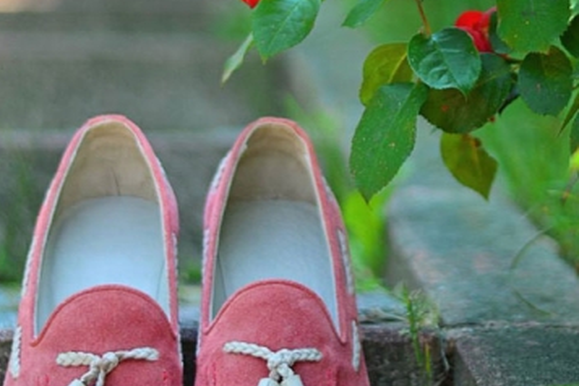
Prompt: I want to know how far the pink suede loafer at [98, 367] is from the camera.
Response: 92.5 cm

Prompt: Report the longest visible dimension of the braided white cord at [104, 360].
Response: 5.0 cm

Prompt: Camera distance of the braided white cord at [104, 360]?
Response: 92.7 cm

